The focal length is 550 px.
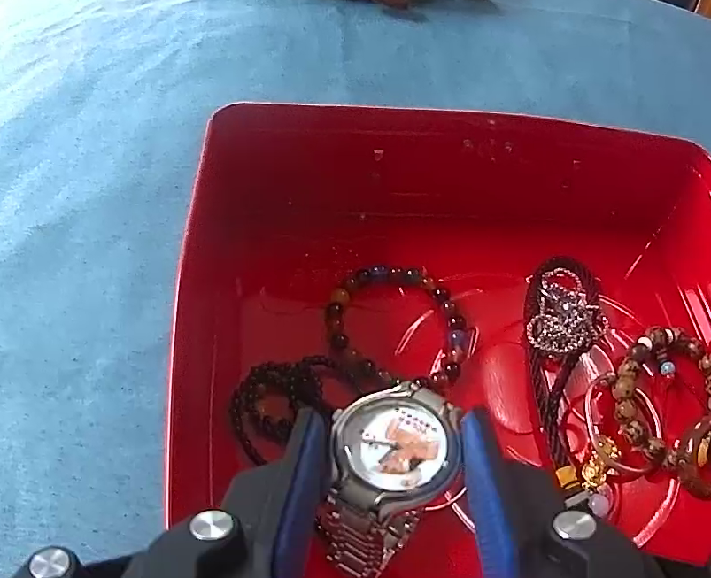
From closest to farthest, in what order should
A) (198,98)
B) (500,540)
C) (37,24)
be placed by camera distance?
1. (500,540)
2. (198,98)
3. (37,24)

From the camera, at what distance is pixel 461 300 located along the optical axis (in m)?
0.25

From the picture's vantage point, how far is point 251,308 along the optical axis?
0.24m

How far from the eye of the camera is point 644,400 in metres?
0.22

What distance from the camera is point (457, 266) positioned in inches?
10.28

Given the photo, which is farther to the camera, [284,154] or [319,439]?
[284,154]

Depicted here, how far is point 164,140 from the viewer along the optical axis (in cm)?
29.3

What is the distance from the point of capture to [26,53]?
1.143 feet

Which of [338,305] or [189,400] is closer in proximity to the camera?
[189,400]

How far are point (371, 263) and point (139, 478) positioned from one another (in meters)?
0.14

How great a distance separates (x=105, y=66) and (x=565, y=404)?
14.20 inches

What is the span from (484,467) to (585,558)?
0.03 m

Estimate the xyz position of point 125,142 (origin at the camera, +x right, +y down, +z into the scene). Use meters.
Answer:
(-0.135, -0.085, 0.290)

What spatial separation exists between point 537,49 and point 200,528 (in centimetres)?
43.5

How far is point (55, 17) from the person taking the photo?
1.258 feet

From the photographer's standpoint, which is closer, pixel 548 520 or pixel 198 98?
pixel 548 520

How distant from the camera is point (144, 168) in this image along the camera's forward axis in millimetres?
279

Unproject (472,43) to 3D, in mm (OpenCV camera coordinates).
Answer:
(89, -193, 391)

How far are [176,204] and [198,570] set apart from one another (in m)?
0.23

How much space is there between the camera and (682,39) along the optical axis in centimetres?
48.7

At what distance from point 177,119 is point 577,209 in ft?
0.78

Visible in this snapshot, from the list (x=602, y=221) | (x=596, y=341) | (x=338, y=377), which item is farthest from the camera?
(x=602, y=221)

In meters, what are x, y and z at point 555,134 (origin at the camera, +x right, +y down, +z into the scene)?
(0.094, -0.074, 0.238)
